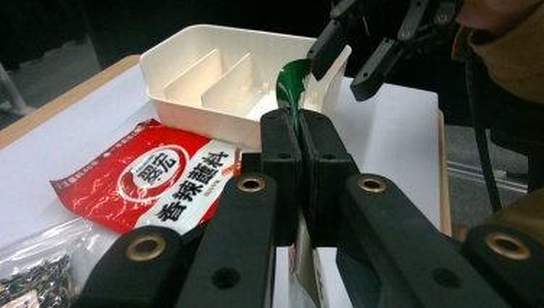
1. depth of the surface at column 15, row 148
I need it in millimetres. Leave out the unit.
390
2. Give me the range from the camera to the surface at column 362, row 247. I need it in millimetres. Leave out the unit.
69
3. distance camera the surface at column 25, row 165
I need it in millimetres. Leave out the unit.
365
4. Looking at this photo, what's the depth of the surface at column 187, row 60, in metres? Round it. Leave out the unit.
0.45
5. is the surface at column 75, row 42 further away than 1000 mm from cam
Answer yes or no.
yes
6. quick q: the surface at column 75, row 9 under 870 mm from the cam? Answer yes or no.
no
